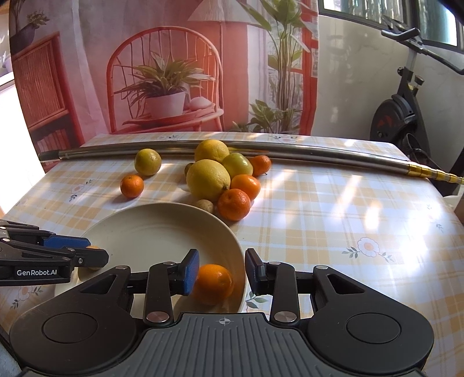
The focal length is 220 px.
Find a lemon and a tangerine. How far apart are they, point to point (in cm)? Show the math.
Lemon: pixel (208, 178), depth: about 26.7 cm
Tangerine: pixel (234, 204), depth: about 24.9 cm
Offset in the image plane: about 4.4 cm
Depth offset = 26.7 - 24.9 = 1.8 cm
Total distance = sqrt(offset in the image plane^2 + depth offset^2) = sqrt(4.4^2 + 1.8^2) = 4.8 cm
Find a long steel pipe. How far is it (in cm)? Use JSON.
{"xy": [351, 159], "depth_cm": 33.7}
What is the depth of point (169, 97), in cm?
67.2
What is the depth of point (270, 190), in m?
0.31
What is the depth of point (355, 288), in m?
0.07
